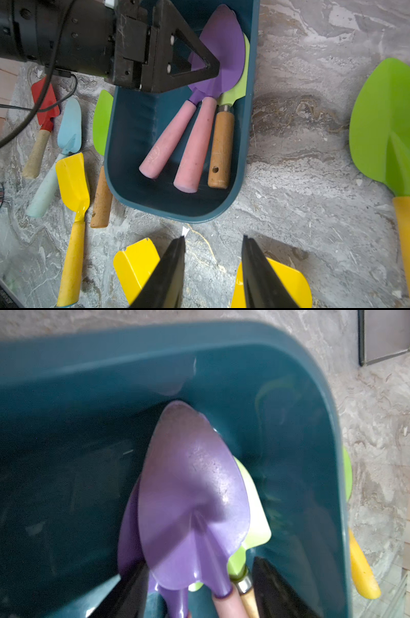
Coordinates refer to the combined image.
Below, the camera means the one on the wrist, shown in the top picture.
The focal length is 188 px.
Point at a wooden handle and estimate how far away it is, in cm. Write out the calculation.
Pixel: (220, 143)
Opposite edges: (217, 188), (226, 111)
Size in pixels = √((226 − 217)² + (188 − 111)²) = 78 px
Actual size ≈ 8.0 cm
Distance from the camera = focal length × actual size / size in pixels = 188 × 8.0 / 78 = 19.3 cm
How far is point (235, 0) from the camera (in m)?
0.23
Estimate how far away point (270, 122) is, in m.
0.22
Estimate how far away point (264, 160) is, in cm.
21.5
